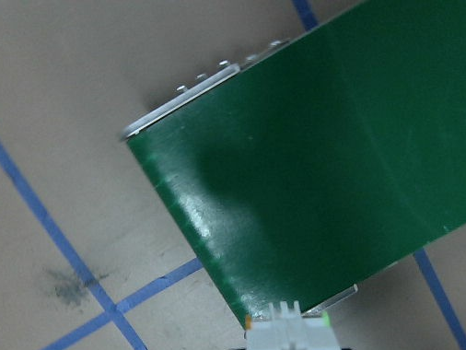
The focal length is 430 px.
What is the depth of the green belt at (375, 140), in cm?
26.5
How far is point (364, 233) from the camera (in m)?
0.271
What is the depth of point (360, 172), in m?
0.262
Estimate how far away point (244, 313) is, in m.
0.279
